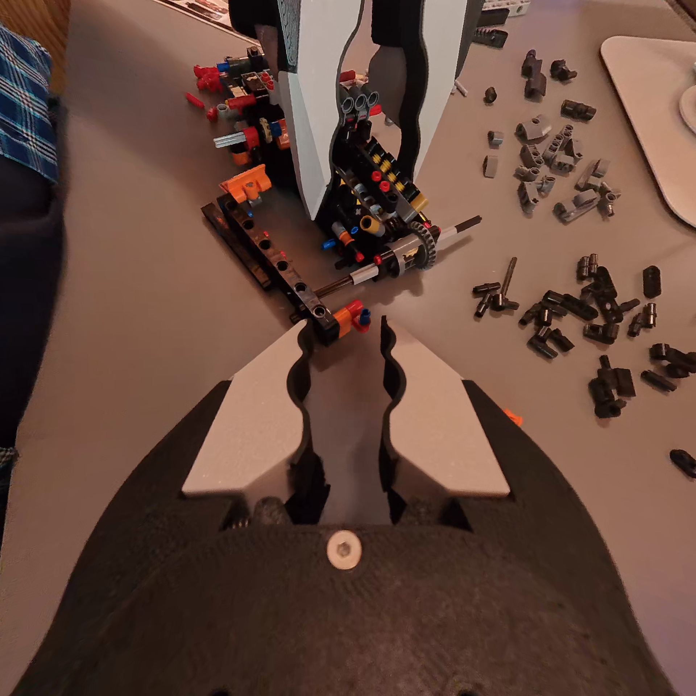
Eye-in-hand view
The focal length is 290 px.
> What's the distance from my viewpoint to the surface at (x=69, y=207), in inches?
roughly 7.2 inches
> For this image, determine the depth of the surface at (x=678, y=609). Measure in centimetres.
roughly 13.4 centimetres
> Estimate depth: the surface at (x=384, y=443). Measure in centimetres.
roughly 8.2 centimetres
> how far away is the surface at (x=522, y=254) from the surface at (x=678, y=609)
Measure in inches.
roughly 7.7 inches
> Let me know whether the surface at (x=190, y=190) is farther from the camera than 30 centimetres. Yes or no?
no
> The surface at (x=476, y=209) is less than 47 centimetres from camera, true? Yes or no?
yes
